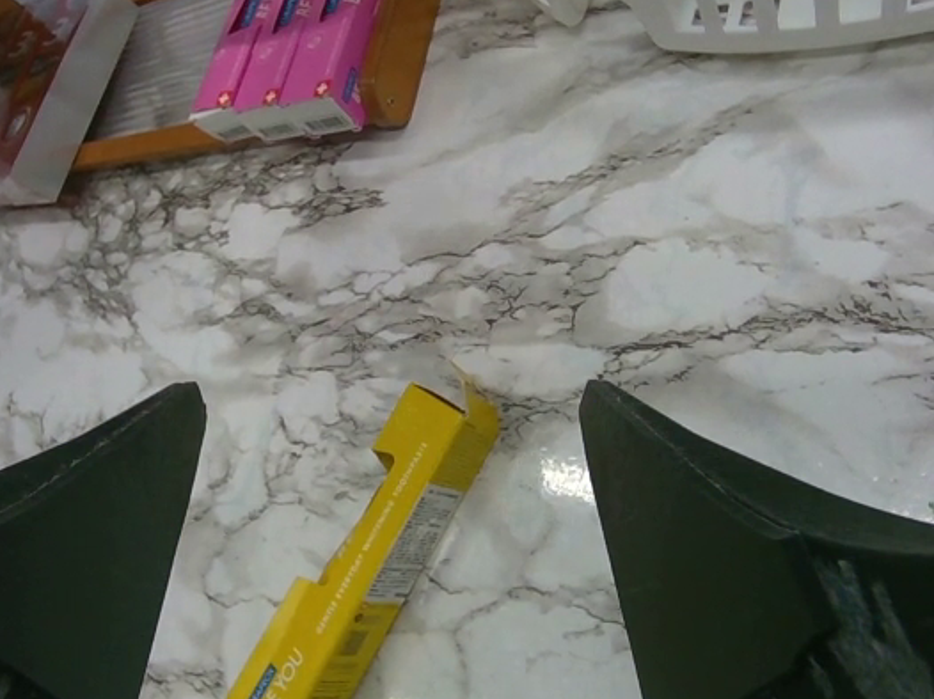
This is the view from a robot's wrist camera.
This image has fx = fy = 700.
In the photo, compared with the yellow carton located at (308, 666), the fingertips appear higher.
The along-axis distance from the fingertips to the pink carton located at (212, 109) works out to 28 centimetres.
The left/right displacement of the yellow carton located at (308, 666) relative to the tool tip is 4 centimetres to the left.
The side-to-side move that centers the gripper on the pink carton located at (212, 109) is 12 centimetres to the left.
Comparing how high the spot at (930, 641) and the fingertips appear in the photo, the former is lower.
